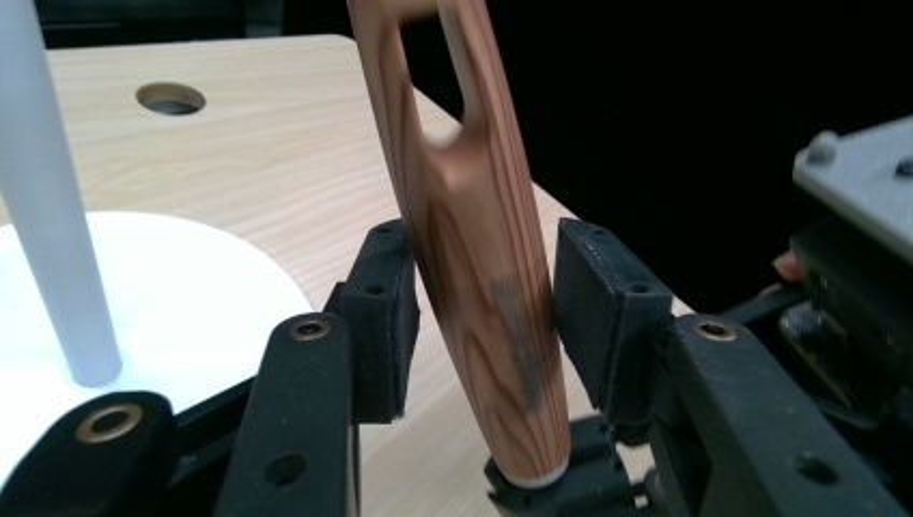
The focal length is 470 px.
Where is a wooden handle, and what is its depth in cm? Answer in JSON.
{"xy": [485, 291], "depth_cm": 9.2}
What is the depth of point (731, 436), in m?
0.056
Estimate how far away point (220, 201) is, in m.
0.327
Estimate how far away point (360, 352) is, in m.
0.082
